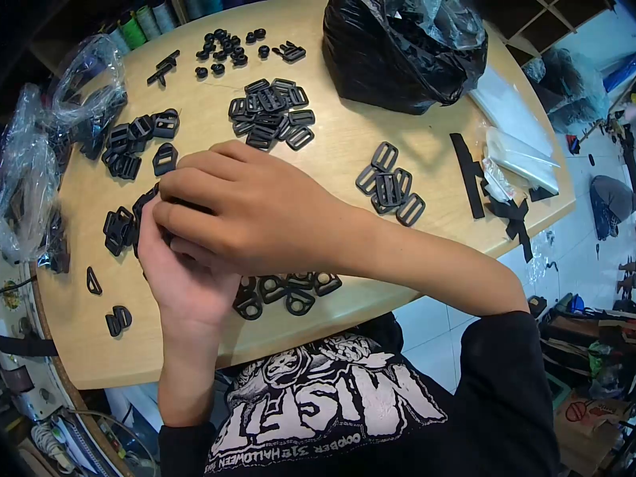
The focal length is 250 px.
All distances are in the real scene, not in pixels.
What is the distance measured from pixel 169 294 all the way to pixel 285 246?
3.83 inches

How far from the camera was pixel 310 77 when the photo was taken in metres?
0.297

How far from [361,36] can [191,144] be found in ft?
0.819

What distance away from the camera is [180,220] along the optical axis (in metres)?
0.131

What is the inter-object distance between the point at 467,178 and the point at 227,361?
422 mm

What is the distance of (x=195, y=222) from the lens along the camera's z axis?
0.428 ft

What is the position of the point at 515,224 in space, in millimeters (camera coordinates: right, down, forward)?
(334, -29, 317)

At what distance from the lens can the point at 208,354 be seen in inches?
7.26

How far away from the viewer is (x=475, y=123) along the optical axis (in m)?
0.317

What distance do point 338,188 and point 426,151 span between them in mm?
142

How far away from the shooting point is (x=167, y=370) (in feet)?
0.621

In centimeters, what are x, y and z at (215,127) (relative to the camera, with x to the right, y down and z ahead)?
(-13.5, -14.5, 27.6)

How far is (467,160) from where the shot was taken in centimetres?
31.0

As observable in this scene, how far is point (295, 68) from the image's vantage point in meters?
0.293

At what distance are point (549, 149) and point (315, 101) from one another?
508 millimetres

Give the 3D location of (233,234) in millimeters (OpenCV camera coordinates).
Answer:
(-46, -3, 130)

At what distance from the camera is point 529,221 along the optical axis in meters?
0.324

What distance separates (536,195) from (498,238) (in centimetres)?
15.6
